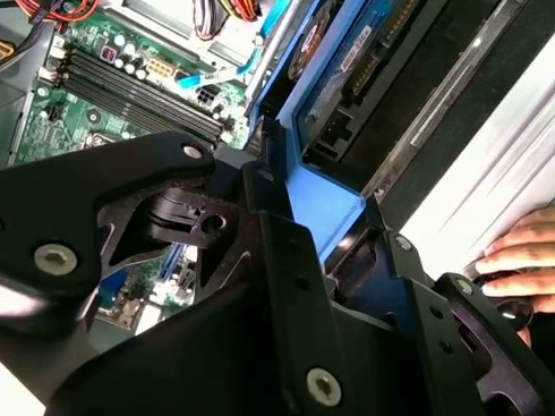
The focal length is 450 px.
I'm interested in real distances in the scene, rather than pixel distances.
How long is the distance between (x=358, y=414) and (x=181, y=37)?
0.337m

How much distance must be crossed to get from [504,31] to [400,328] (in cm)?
16.0

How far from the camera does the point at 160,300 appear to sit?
1.540ft

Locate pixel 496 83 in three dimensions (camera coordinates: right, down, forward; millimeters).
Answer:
(100, -57, 201)

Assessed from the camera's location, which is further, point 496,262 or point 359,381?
point 496,262

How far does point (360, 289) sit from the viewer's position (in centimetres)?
12.0

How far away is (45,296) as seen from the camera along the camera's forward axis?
0.201 feet

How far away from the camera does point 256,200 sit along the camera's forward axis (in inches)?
4.14

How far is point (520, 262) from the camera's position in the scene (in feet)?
1.356

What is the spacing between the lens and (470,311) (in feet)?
0.366

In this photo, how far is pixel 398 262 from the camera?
11.5 centimetres

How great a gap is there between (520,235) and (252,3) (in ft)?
1.049

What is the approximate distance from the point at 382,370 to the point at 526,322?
0.424m

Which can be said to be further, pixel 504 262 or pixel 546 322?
pixel 546 322

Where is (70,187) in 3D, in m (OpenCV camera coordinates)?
(-0.037, -0.004, 0.079)

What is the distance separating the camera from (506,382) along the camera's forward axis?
0.098m

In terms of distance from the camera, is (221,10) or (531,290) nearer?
(221,10)
